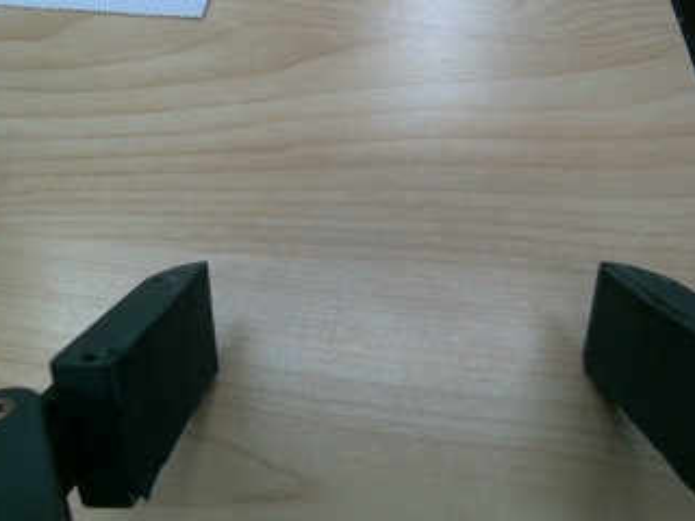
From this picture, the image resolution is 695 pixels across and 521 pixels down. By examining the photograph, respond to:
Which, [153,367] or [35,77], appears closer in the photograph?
[153,367]

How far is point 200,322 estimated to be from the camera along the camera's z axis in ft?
0.27

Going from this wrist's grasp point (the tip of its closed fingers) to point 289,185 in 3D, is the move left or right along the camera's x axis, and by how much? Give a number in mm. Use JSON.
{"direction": "left", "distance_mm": 27}

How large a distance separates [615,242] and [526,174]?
0.03m

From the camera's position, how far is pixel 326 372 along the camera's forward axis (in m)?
0.10

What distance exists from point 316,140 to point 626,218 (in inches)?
3.30

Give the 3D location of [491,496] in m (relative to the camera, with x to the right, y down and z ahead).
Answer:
(0.027, 0.045, 0.088)

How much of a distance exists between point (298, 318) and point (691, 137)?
0.12 meters

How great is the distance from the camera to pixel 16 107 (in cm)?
14.2

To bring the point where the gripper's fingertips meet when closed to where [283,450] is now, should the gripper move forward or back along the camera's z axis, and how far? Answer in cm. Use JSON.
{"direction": "back", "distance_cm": 1.9}

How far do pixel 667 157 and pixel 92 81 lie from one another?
0.17 metres

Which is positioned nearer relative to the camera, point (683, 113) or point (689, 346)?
point (689, 346)

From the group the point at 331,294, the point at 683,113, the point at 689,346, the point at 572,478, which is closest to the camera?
the point at 689,346

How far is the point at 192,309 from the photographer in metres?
0.08

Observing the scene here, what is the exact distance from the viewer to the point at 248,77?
5.71 inches

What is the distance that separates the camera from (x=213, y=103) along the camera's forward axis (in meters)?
0.14

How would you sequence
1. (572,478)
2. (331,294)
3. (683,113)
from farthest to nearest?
(683,113), (331,294), (572,478)

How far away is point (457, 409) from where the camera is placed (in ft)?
0.32

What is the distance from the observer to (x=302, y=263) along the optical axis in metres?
0.11

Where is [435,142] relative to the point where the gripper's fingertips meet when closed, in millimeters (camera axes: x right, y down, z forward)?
(12, -39, 18)

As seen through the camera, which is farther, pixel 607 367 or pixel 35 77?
pixel 35 77

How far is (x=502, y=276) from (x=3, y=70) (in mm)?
162

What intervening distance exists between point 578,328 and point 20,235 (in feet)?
0.45

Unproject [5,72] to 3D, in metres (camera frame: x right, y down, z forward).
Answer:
(-0.106, -0.058, 0.149)

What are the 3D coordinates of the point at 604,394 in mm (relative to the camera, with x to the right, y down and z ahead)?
(54, 28, 96)

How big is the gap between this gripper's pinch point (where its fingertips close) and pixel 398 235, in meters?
0.01

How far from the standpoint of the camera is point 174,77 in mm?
146
